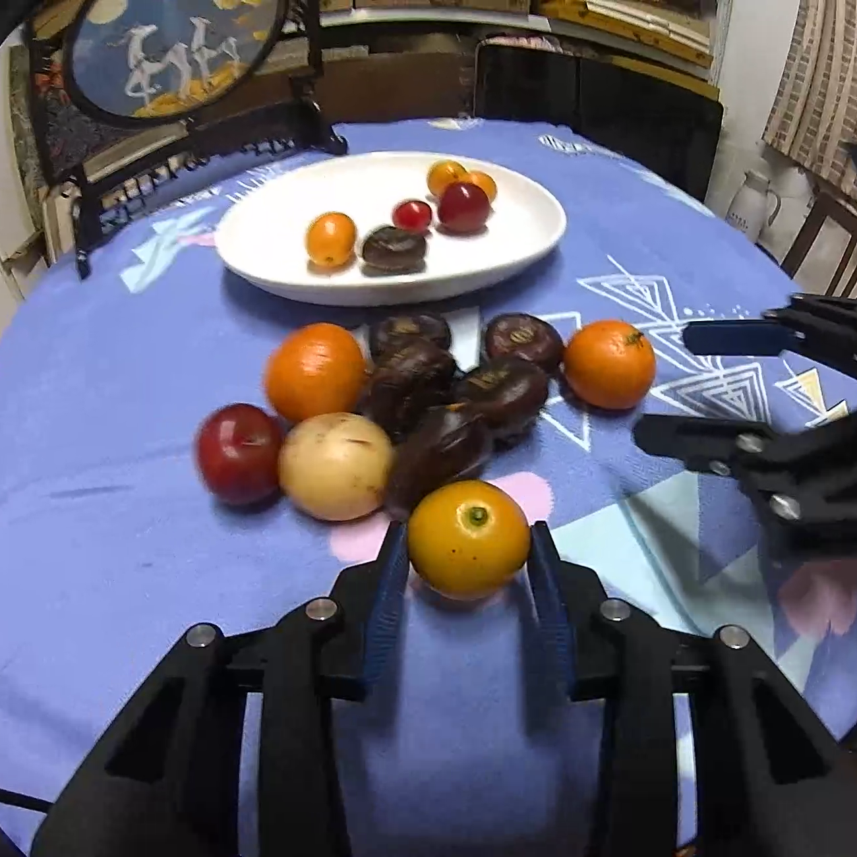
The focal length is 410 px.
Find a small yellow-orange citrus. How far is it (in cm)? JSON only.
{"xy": [466, 554], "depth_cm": 10.0}
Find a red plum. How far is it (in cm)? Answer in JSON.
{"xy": [238, 452], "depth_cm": 12.7}
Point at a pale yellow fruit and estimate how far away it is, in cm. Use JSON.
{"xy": [334, 465], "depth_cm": 12.9}
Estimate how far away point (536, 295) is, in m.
0.24
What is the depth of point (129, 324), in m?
0.21
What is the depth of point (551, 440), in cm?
17.7
